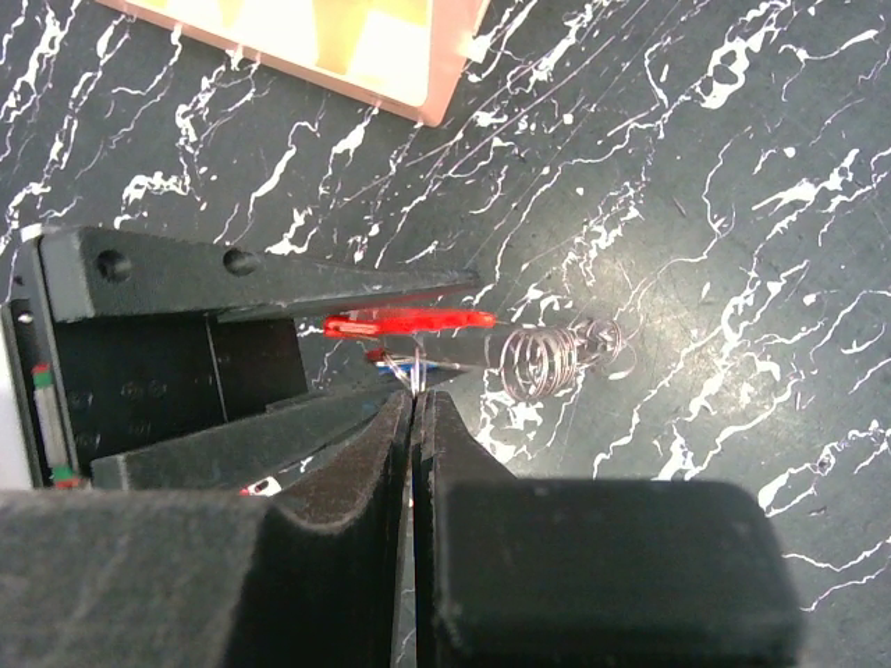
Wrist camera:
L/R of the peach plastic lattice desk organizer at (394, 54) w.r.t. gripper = left
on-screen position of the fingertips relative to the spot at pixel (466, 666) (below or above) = above
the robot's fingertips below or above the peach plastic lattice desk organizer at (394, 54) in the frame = below
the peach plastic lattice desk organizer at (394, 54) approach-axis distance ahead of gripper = 32.0 centimeters
